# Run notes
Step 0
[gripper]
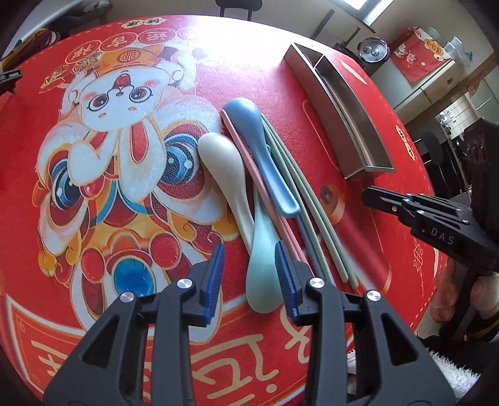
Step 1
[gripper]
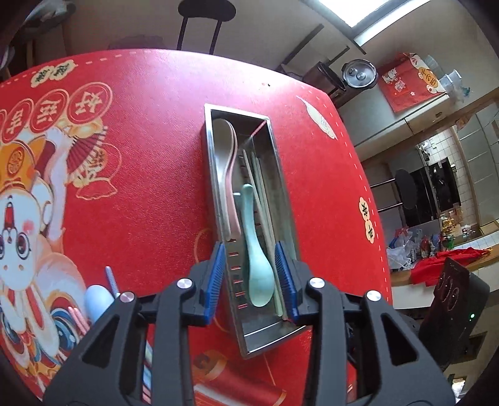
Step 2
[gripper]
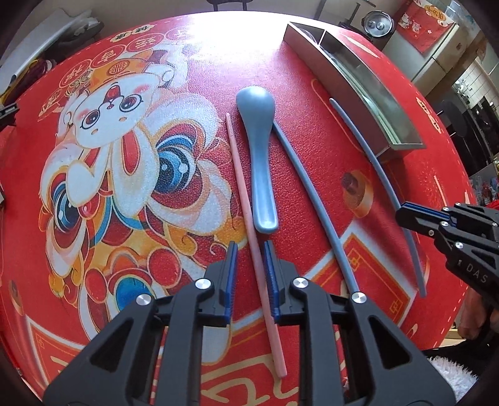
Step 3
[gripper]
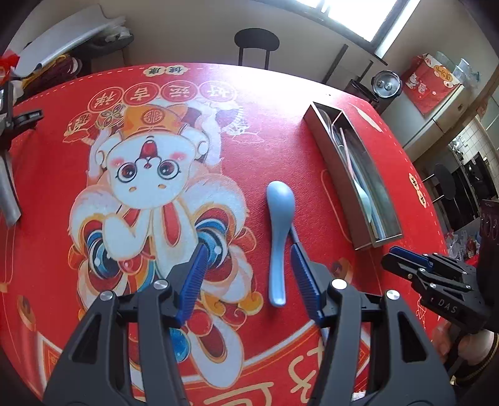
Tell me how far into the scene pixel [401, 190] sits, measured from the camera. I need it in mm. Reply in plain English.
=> Roughly 362 mm from the viewpoint.
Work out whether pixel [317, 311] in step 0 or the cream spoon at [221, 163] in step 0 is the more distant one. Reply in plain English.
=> That would be the cream spoon at [221, 163] in step 0.
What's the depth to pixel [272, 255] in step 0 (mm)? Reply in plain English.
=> 140 mm, roughly.
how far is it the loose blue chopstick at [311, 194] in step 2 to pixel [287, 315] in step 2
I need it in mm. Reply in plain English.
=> Best guess: 105 mm.
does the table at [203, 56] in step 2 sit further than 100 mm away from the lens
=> Yes
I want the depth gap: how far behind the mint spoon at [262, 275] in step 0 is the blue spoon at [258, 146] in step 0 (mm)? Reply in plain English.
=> About 38 mm.
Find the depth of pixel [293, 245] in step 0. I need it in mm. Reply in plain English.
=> I'd say 156 mm.
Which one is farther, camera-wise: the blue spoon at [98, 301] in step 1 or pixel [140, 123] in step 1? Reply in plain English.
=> Pixel [140, 123] in step 1 is further away.
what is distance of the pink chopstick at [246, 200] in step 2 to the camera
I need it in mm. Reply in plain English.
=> 143 mm from the camera.
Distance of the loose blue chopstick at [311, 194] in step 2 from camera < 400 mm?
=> Yes
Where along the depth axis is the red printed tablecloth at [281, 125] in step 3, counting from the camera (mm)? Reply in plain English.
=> I'd say 319 mm.
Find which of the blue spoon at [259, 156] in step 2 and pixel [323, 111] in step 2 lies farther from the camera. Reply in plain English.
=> pixel [323, 111] in step 2
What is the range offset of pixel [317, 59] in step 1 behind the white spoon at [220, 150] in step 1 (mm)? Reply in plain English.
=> Roughly 882 mm.
